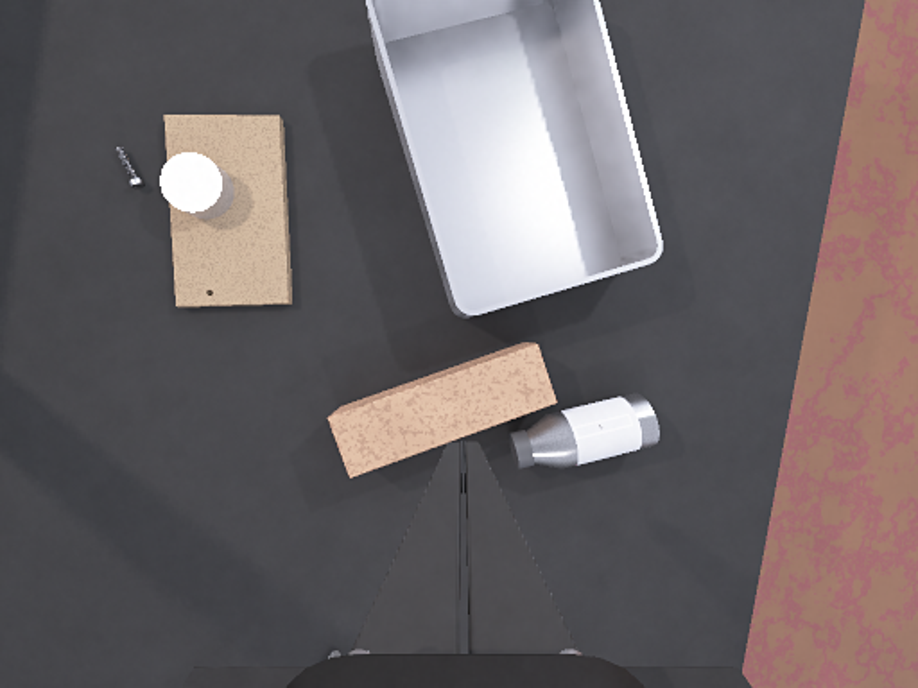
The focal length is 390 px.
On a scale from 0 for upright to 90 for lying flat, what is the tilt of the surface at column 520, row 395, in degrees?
90°

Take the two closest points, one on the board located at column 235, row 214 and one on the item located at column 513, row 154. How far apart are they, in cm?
9.0 cm

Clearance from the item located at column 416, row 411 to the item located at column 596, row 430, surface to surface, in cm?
1.4 cm

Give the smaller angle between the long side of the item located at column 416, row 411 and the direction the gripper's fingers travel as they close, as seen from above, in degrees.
19°

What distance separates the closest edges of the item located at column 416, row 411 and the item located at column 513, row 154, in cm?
3.5 cm

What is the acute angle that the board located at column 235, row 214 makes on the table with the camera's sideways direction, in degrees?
88°

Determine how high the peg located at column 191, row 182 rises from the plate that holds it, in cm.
1.9 cm

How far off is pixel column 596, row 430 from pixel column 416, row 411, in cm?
14.4 cm

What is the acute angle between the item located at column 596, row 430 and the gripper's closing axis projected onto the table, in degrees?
12°

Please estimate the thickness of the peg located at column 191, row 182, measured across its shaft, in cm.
4.5 cm

